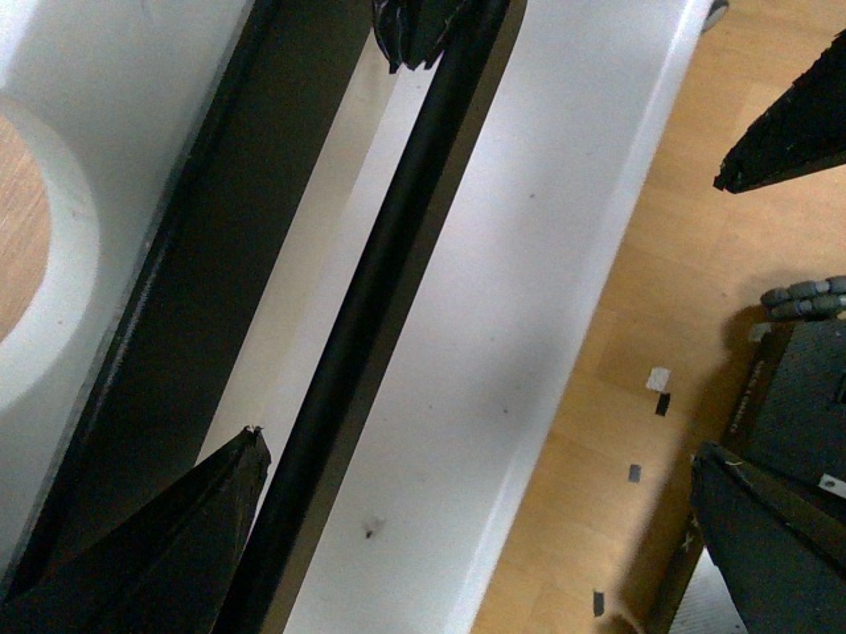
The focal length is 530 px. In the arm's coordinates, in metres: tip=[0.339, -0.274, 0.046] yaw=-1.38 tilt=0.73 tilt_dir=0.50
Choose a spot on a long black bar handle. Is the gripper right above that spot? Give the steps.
Long black bar handle: at (354, 330)
Where the gripper would land: (520, 424)
Offset right in the picture ~ -0.016 m
Offset up in the picture ~ 0.017 m
Picture right, in the arm's axes = (cos(yaw), sin(yaw)) = (cos(-1.38), sin(-1.38)) = (0.190, -0.982)
Picture up, in the arm's axes = (-sin(yaw), cos(yaw)) = (0.982, 0.190)
Move = offset right * picture right + offset up * picture up = -0.016 * (0.190, -0.982) + 0.017 * (0.982, 0.190) = (0.014, 0.019) m
Goal = tip + move = (0.339, -0.274) + (0.014, 0.019) = (0.353, -0.255) m
Distance to move = sqrt(0.014**2 + 0.019**2) = 0.024 m
Lined up (within 0.02 m)? 0.024 >= 0.02, so no
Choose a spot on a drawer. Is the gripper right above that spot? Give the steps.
Drawer: at (514, 330)
Where the gripper would land: (520, 424)
Offset right in the picture ~ -0.002 m
Offset up in the picture ~ 0.043 m
Picture right, in the arm's axes = (cos(yaw), sin(yaw)) = (cos(-1.38), sin(-1.38)) = (0.190, -0.982)
Picture up, in the arm's axes = (-sin(yaw), cos(yaw)) = (0.982, 0.190)
Move = offset right * picture right + offset up * picture up = -0.002 * (0.190, -0.982) + 0.043 * (0.982, 0.190) = (0.042, 0.010) m
Goal = tip + move = (0.339, -0.274) + (0.042, 0.010) = (0.381, -0.264) m
Distance to move = sqrt(0.042**2 + 0.010**2) = 0.043 m
Lined up (within 0.02 m)? 0.043 >= 0.02, so no
